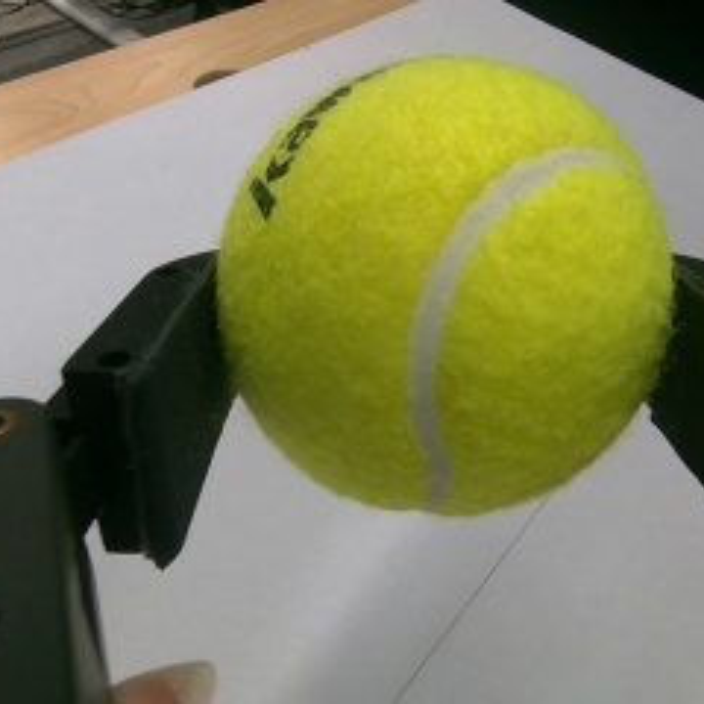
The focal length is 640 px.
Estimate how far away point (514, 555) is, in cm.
22.6
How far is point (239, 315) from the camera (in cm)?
9.2
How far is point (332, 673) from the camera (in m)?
0.193
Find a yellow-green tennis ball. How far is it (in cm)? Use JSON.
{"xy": [444, 259], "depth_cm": 7.7}
